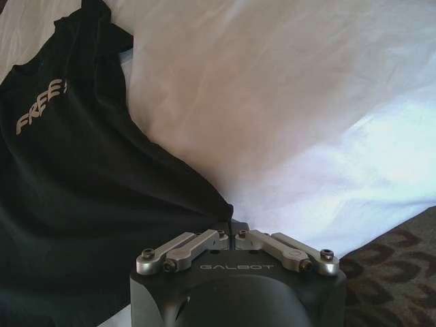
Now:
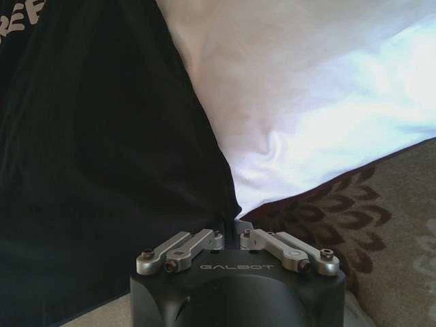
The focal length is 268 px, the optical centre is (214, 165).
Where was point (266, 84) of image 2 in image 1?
[238, 186]
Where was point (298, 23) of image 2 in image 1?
[258, 127]
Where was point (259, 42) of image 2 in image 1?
[226, 148]
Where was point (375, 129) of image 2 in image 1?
[361, 212]
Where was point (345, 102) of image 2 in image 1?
[321, 193]
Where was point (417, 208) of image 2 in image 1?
out of view
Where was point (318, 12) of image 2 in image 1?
[274, 115]
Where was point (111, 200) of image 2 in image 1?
[110, 315]
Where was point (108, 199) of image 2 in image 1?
[107, 314]
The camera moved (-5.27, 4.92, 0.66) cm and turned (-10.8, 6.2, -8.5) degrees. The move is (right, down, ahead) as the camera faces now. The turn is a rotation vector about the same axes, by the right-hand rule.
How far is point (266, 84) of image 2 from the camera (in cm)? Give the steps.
Same point in image 1: (238, 186)
Lens distortion: small
Without the rotation = (238, 186) rotated by (10.8, -6.2, 8.5) degrees = (209, 137)
Shift in x = 209 − 266 = -57 px
Pixels from centre = 209 − 214 = -5 px
Depth = (focal length × move right − pixels from centre × move ahead) / shift = (268 × (-5.27) − (-5) × 0.66) / (-57) = (-1412.36 − (-3.3)) / (-57) = -1409.06 / (-57) = 24.7 cm
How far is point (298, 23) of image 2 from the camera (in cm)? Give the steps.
Same point in image 1: (258, 127)
Lens distortion: small
Without the rotation = (258, 127) rotated by (10.8, -6.2, 8.5) degrees = (239, 80)
Shift in x = 239 − 298 = -59 px
Pixels from centre = 239 − 214 = 25 px
Depth = (focal length × move right − pixels from centre × move ahead) / shift = (268 × (-5.27) − 25 × 0.66) / (-59) = (-1412.36 − 16.5) / (-59) = -1428.86 / (-59) = 24.2 cm
